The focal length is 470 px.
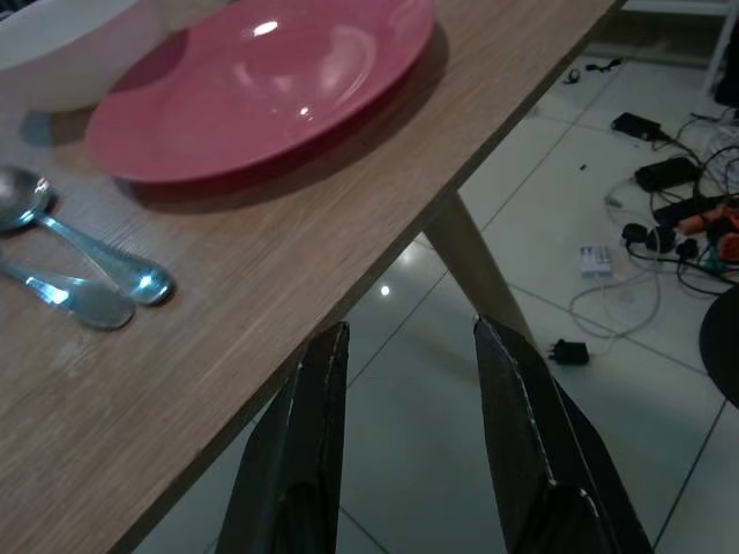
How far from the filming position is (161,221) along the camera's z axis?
0.771ft

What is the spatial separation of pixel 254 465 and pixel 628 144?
1.28 metres

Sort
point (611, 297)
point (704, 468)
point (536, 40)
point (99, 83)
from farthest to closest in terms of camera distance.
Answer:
point (611, 297)
point (704, 468)
point (99, 83)
point (536, 40)

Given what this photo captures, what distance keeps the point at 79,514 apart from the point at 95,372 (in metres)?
0.05

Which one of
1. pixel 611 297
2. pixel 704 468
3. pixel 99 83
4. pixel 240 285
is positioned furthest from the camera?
pixel 611 297

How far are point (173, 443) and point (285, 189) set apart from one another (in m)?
0.12

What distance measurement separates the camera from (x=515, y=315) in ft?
1.91

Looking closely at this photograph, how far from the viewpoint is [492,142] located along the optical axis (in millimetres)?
206

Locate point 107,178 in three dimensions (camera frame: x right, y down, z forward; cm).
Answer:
(-15.8, -5.7, 28.1)

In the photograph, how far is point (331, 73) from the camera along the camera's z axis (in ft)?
0.91

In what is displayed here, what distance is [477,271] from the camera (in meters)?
0.50

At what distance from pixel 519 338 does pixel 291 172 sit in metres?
0.16

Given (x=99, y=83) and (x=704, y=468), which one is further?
(x=704, y=468)

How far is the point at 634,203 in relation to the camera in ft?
3.37

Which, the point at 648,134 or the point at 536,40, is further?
the point at 648,134

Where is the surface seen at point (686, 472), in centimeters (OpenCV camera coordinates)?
(47.2, 30.1, 72.1)

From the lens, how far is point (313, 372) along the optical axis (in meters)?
0.09

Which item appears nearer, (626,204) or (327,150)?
(327,150)

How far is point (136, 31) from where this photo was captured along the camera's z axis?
0.31 meters

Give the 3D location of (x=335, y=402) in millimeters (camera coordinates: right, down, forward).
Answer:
(-7, 22, 81)

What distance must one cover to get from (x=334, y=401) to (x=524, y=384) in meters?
0.03

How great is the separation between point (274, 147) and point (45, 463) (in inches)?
6.20

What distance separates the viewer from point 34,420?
172mm
